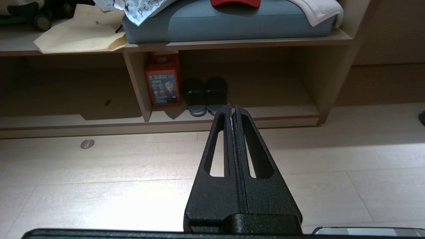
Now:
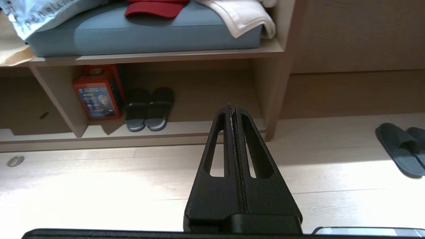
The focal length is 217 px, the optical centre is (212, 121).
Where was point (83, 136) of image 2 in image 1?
[150, 120]
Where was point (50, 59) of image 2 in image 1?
[142, 45]
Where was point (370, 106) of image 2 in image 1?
[409, 95]
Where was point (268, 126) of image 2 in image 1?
[321, 112]
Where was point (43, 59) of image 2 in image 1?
[136, 45]
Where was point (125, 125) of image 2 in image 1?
[187, 111]
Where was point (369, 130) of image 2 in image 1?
[413, 116]
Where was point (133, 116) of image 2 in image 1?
[194, 102]
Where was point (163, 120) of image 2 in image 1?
[223, 106]
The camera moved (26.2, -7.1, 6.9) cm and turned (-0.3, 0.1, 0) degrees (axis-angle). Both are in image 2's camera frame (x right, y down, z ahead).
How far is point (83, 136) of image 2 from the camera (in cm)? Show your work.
Match in image 1: (150, 120)
Lens distortion: small
With the camera's turn undone = (150, 120) rotated by (0.3, -0.1, 0) degrees = (150, 119)
Disparity in x = 150 - 83 = 67 px
Pixels from centre = 150 - 212 = -62 px
Depth = (focal length * move right - pixels from centre * move ahead) / disparity = (217 * 26.2 - (-62) * 6.9) / 67 = (5685.4 - (-427.8)) / 67 = 6113.2 / 67 = 91.2 cm
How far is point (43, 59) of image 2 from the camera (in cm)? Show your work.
Match in image 1: (136, 45)
Lens distortion: small
With the camera's turn undone = (136, 45) rotated by (0.3, -0.1, 0) degrees = (135, 44)
Disparity in x = 135 - 43 = 92 px
Pixels from centre = 135 - 212 = -77 px
Depth = (focal length * move right - pixels from centre * move ahead) / disparity = (217 * 26.2 - (-77) * 6.9) / 92 = (5685.4 - (-531.3)) / 92 = 6216.7 / 92 = 67.6 cm
